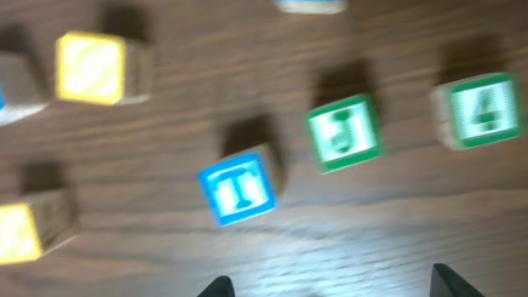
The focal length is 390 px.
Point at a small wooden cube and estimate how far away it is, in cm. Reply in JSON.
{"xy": [103, 61], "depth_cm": 18.5}
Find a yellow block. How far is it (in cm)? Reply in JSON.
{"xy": [4, 223], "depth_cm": 20.3}
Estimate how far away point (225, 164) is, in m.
0.191
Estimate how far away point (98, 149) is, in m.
0.225
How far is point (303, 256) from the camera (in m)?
0.230
